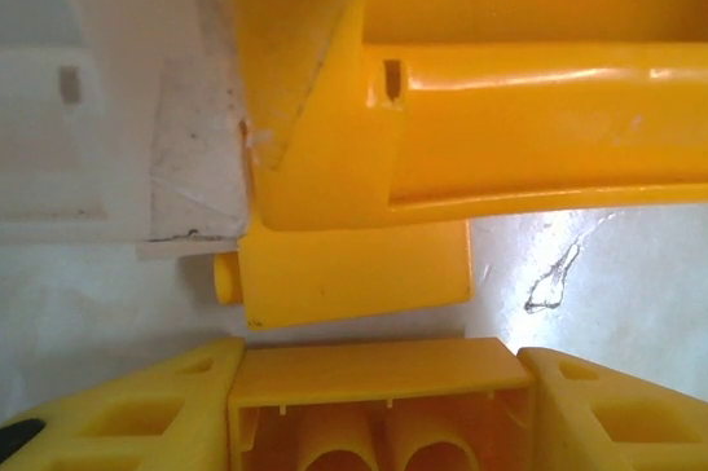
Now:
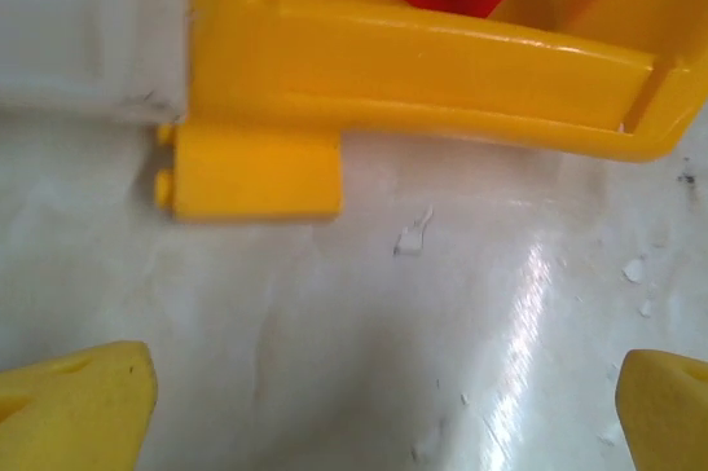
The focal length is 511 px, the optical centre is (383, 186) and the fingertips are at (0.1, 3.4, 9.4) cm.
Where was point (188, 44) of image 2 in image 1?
[247, 164]
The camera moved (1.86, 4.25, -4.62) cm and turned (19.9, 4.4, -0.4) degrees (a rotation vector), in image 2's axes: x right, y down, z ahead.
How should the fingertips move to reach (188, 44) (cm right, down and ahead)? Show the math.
Same point in image 1: (247, 164)
Lens distortion: small
Without the rotation = (247, 164) rotated by (-19.9, -4.4, 0.4) degrees = (196, 347)
Shift in y = 347 - 44 = 303 px
Pixels from centre = 347 - 186 = 161 px
Depth = (focal length × move down - pixels from centre × move ahead) / shift = (511 × 4.25 - 161 × (-4.62)) / 303 = (2171.75 - (-743.82)) / 303 = 2915.57 / 303 = 9.6 cm
Right of the camera = (x - centre x) × depth / focal length = (188 - 383) × 9.6 / 511 = -3.7 cm
Down from the camera = (y - centre y) × depth / focal length = (44 - 186) × 9.6 / 511 = -2.7 cm
From the fingertips = (right, down, depth) - fingertips = (-3.7, -2.7, 9.6) - (0.1, 3.4, 9.4) = (-3.8, -6.1, 0.2) cm
Is that point where the fingertips would close? no
